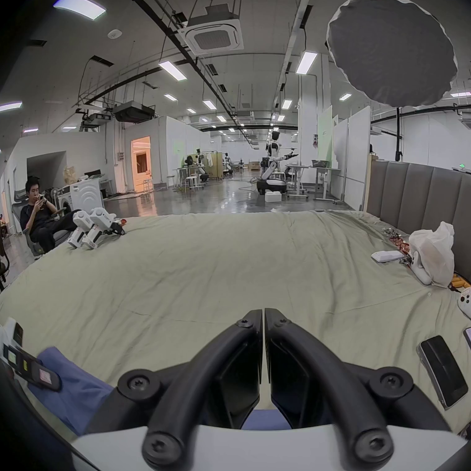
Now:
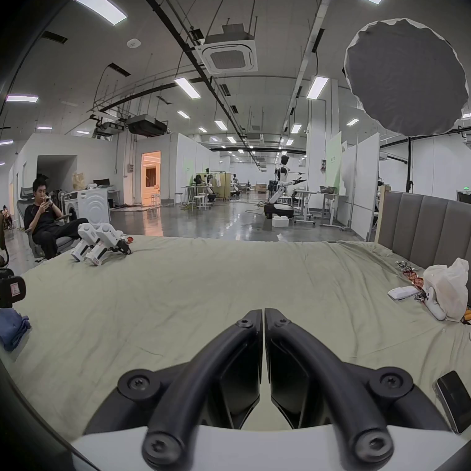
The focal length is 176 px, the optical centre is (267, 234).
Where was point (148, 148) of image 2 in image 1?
[137, 134]
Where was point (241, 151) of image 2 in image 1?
[232, 130]
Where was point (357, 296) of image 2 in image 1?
[339, 258]
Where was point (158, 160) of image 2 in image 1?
[148, 145]
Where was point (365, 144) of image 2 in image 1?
[356, 117]
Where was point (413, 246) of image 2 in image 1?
[400, 213]
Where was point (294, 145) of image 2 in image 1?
[285, 121]
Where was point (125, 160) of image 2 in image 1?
[114, 148]
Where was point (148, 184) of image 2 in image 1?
[139, 170]
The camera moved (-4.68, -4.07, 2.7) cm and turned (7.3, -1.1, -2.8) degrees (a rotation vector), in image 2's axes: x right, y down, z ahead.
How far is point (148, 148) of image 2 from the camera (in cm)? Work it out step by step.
Same point in image 1: (137, 134)
Lens distortion: too large to triangulate
Estimated depth: about 547.0 cm
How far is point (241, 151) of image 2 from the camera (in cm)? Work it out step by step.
Same point in image 1: (232, 130)
Lens distortion: too large to triangulate
Estimated depth: about 674.2 cm
